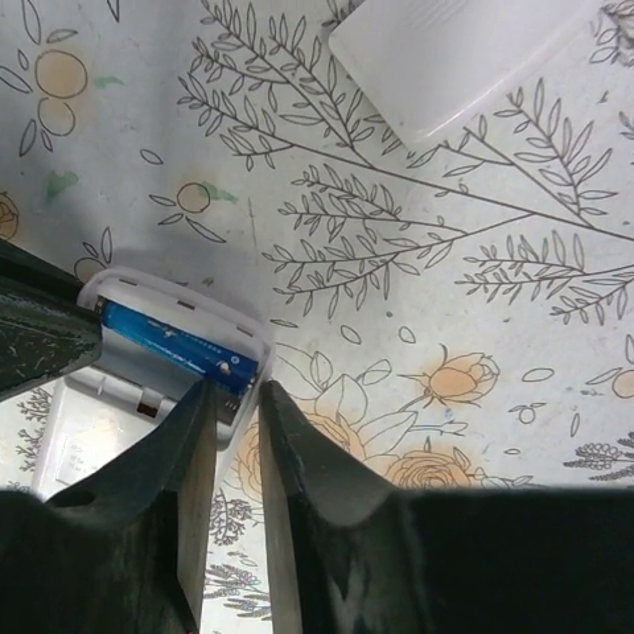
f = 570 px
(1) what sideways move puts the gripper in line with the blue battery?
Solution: left by 0.013 m
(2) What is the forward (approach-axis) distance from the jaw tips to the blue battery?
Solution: 0.007 m
